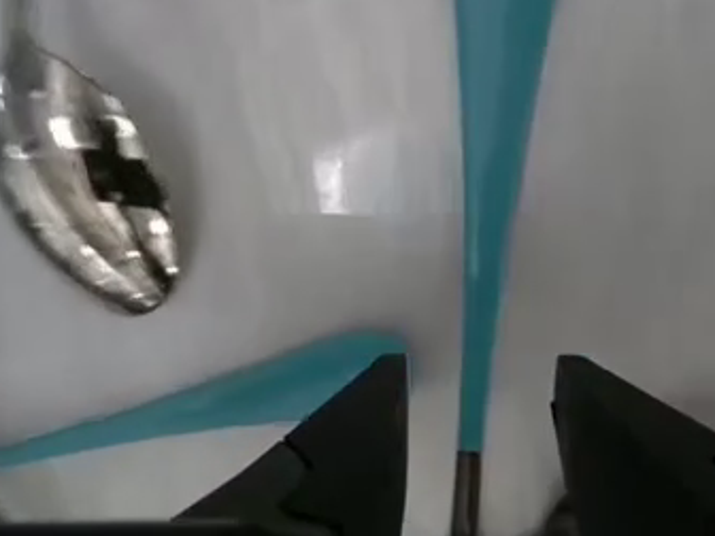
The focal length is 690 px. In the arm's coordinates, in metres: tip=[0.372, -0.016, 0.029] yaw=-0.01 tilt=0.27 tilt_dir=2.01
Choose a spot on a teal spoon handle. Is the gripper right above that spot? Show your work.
Teal spoon handle: pixel (499, 90)
Spot straight below the gripper: (485, 352)
Gap right in the picture ≈ 0.003 m
Gap up in the picture ≈ 0.049 m
Picture right, in the arm's axes = (cos(yaw), sin(yaw)) = (cos(-0.01), sin(-0.01)) = (1.000, -0.010)
Picture up, in the arm's axes = (-sin(yaw), cos(yaw)) = (0.010, 1.000)
Move = gap right × picture right + gap up × picture up = 0.003 × (1.000, -0.010) + 0.049 × (0.010, 1.000) = (0.003, 0.049) m
New position = tip + move = (0.372, -0.016) + (0.003, 0.049) = (0.375, 0.033) m
Distance to move = √(0.003² + 0.049²) = 0.049 m
Lined up (within 0.02 m)? 0.049 ≥ 0.02, so no
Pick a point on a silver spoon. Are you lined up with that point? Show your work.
Silver spoon: pixel (79, 196)
Spot straight below the gripper: (485, 352)
Gap right in the picture ≈ -0.080 m
Gap up in the picture ≈ 0.029 m
Picture right, in the arm's axes = (cos(yaw), sin(yaw)) = (cos(-0.01), sin(-0.01)) = (1.000, -0.010)
Picture up, in the arm's axes = (-sin(yaw), cos(yaw)) = (0.010, 1.000)
Move = gap right × picture right + gap up × picture up = -0.080 × (1.000, -0.010) + 0.029 × (0.010, 1.000) = (-0.080, 0.030) m
New position = tip + move = (0.372, -0.016) + (-0.080, 0.030) = (0.292, 0.014) m
Distance to move = √((-0.080)² + 0.030²) = 0.085 m
Lined up (within 0.02 m)? 0.085 ≥ 0.02, so no
